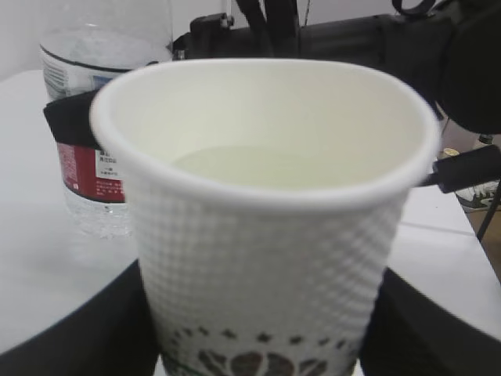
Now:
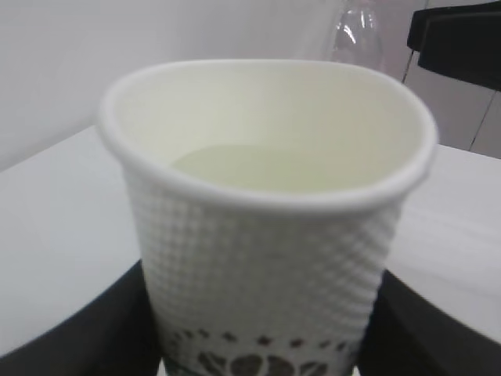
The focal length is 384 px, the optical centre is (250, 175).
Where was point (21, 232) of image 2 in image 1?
out of view
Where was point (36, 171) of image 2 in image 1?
out of view
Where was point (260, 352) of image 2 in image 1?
moved
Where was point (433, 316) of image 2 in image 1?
on the gripper
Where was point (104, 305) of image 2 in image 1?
on the gripper
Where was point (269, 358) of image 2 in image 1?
moved
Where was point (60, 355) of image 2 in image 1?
on the gripper
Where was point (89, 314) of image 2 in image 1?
on the gripper
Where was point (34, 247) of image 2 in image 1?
out of view
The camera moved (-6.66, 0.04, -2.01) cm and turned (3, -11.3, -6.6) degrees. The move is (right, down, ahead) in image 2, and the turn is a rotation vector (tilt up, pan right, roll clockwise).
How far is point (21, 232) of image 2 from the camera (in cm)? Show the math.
In image 1: out of view, so can't triangulate
Depth ≈ 33.2 cm
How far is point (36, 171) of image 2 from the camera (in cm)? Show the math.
In image 1: out of view, so can't triangulate
Depth ≈ 41.4 cm
